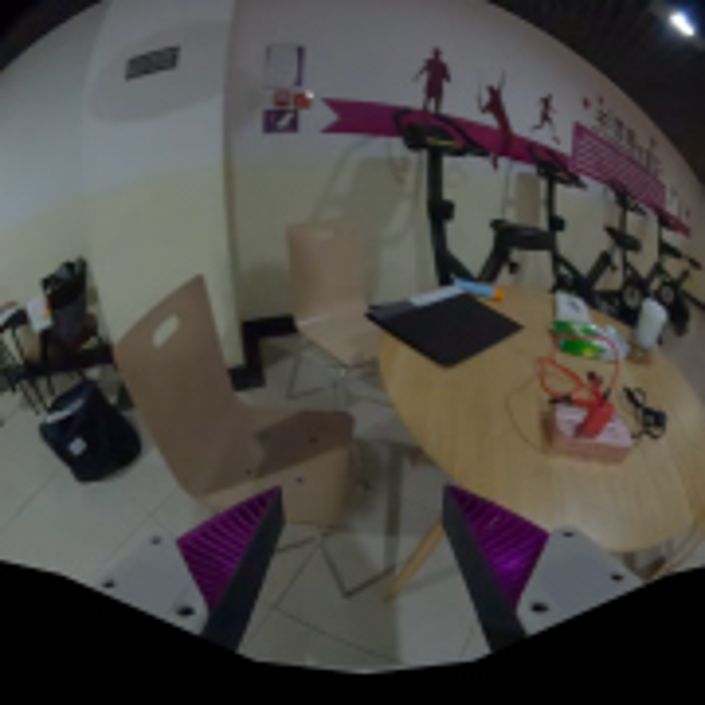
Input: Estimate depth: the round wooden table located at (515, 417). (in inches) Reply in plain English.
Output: The round wooden table located at (515, 417) appears at a camera distance of 20.2 in.
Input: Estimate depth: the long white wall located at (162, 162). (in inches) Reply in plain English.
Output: The long white wall located at (162, 162) appears at a camera distance of 42.9 in.
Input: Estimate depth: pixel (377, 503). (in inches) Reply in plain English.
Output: Pixel (377, 503) appears at a camera distance of 48.9 in.
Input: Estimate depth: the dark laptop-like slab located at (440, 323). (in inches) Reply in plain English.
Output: The dark laptop-like slab located at (440, 323) appears at a camera distance of 29.6 in.
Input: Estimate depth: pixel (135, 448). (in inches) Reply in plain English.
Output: Pixel (135, 448) appears at a camera distance of 50.7 in.
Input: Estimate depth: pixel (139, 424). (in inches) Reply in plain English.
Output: Pixel (139, 424) appears at a camera distance of 57.2 in.
